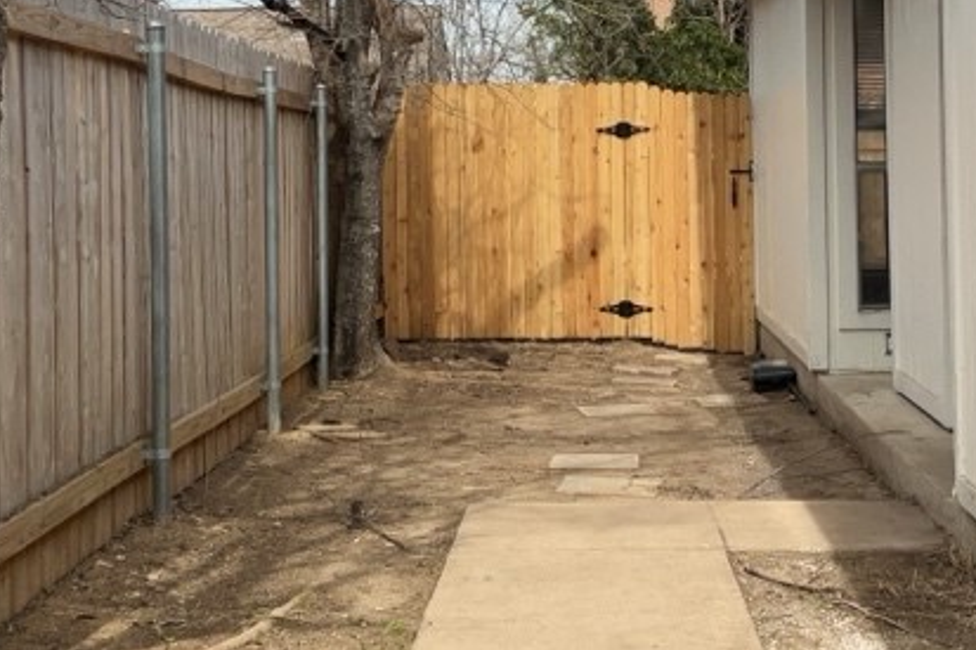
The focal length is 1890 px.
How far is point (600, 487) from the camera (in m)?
7.010
